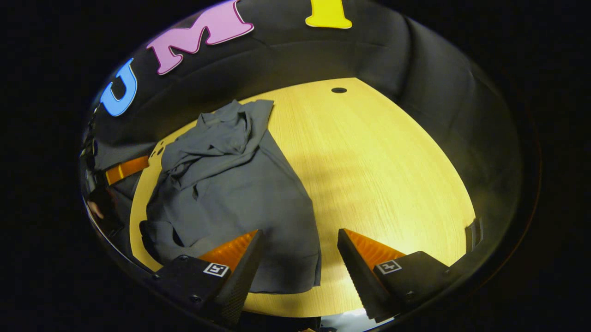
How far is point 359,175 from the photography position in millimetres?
240

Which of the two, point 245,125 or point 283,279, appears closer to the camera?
point 283,279

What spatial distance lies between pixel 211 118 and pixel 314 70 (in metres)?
0.47

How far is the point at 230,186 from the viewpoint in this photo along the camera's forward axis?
27.3cm

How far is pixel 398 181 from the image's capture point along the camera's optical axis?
21.4cm

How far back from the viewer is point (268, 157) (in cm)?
30.0

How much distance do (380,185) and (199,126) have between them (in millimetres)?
642

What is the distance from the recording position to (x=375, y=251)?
0.09 metres

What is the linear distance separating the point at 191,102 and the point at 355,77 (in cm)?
72.8

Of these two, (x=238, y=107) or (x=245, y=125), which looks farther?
(x=238, y=107)

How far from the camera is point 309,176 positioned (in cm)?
26.1

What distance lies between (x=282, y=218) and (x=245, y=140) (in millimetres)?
200

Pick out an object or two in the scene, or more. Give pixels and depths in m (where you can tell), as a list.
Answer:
- small dark fitting (471, 228)
- shirt (226, 184): 0.278 m

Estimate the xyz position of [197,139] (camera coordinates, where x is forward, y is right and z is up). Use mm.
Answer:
(431, -348, 119)

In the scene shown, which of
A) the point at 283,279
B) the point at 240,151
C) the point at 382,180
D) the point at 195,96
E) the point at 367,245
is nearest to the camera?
the point at 367,245

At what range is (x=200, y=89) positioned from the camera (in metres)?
0.40

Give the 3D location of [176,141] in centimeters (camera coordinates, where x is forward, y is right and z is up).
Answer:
(44.3, -48.4, 13.0)

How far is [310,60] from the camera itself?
0.41m
